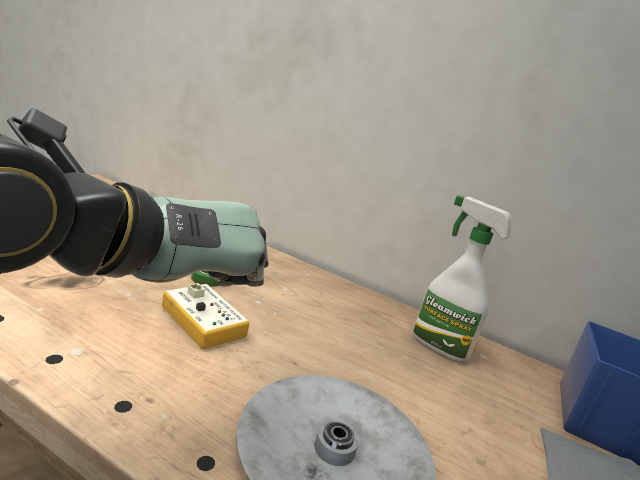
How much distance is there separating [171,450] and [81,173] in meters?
0.30

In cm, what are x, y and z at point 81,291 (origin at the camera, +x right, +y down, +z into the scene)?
(-37.4, 8.1, 68.0)

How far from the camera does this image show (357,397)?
0.57 meters

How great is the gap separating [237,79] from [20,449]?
106.8cm

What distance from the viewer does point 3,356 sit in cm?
51.5

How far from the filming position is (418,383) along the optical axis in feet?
2.16

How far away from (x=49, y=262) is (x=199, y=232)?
556 mm

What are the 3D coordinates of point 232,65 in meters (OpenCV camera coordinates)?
(-0.203, -0.405, 1.006)

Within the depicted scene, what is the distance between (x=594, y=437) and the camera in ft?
2.01

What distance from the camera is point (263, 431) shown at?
0.49 meters

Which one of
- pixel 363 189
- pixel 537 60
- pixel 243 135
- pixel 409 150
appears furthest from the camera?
pixel 243 135

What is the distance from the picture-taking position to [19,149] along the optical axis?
214mm

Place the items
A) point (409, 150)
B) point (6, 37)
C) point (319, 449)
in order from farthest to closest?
point (6, 37) → point (409, 150) → point (319, 449)

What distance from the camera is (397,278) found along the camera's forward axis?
929mm

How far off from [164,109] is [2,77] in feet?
2.30

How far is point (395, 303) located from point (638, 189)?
466 millimetres

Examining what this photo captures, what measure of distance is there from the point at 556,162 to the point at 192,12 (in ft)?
2.83

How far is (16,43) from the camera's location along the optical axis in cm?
133.1

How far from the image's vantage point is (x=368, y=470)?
1.562ft

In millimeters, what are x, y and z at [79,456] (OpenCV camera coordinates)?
(-246, 222, 445)

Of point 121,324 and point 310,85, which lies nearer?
point 121,324

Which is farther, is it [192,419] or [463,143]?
[463,143]

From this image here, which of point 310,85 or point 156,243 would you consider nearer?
point 156,243
